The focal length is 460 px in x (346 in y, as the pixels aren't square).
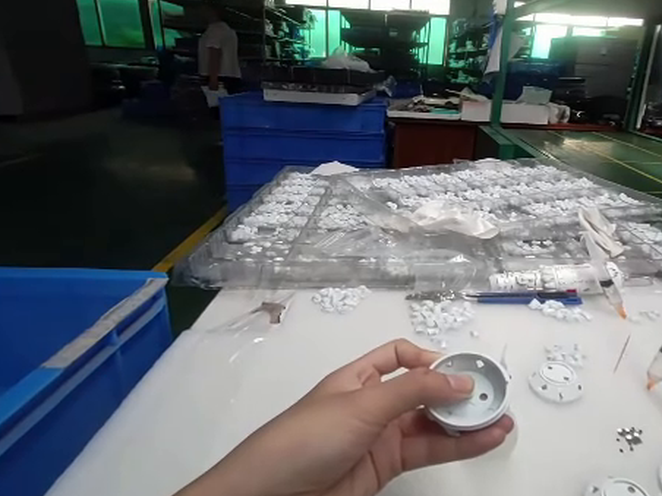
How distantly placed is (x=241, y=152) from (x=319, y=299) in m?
1.774

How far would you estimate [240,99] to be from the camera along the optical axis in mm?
1805

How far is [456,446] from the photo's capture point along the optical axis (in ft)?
0.772

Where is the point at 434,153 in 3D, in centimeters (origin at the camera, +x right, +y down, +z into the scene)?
(44.1, -53.2, 191.2)

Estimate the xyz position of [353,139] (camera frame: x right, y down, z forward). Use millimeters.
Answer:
(88, -610, 1933)

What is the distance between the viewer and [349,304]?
0.503 meters

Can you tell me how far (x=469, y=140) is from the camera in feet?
6.304

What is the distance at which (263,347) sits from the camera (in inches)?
17.64

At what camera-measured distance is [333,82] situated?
1654 millimetres

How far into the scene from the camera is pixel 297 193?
2.694ft

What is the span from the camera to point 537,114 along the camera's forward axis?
177.0cm

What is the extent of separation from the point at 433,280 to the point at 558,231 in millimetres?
237

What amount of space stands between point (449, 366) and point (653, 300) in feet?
1.224

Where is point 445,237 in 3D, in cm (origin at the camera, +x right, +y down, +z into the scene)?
(14.2, -1.5, 57.1)

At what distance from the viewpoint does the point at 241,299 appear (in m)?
0.570
